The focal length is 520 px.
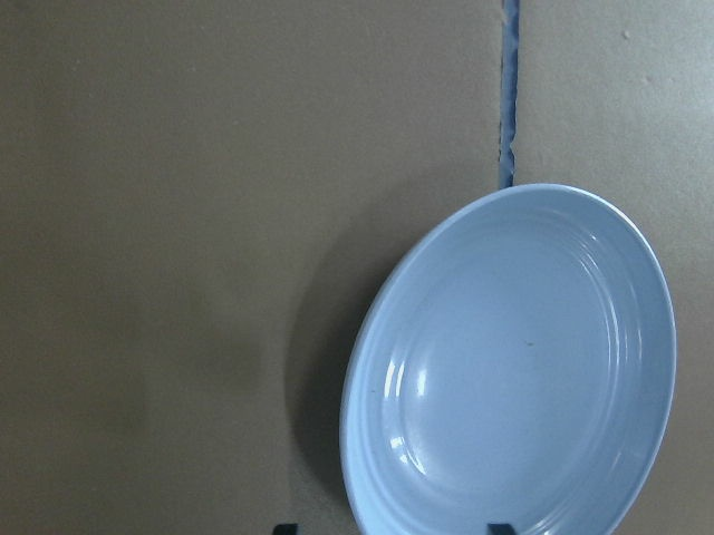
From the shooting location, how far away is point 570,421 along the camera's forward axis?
11.21 inches

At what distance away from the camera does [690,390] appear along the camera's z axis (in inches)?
13.22

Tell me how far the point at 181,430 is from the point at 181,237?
2.94 inches

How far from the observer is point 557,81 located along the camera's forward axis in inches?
10.32

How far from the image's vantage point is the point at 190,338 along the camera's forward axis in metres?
0.20

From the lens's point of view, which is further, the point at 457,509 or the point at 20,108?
the point at 457,509

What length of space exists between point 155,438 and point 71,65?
13.6cm

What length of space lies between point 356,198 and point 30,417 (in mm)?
146

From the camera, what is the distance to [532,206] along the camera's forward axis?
9.42 inches

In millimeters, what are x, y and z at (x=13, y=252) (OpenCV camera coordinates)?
(-114, -6, 171)

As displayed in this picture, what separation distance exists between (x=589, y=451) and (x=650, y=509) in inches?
3.60

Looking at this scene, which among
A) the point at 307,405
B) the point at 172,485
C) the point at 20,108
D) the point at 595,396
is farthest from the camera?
the point at 595,396

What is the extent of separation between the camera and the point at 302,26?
205 millimetres

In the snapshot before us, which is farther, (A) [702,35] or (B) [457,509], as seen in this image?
(A) [702,35]

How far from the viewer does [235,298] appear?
0.20 meters

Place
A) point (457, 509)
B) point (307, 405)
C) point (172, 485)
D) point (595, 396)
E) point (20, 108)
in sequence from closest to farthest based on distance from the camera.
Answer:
point (20, 108)
point (172, 485)
point (307, 405)
point (457, 509)
point (595, 396)

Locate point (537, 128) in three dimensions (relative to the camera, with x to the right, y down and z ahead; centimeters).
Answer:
(9.0, -7.1, 26.0)

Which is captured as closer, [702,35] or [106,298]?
[106,298]

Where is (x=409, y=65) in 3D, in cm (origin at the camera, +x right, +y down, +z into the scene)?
(2.3, -9.0, 22.6)

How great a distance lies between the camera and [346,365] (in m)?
0.23

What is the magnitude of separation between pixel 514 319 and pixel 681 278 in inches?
5.33

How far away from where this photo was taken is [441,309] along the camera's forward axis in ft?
0.79

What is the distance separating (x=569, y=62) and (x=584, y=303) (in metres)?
0.13
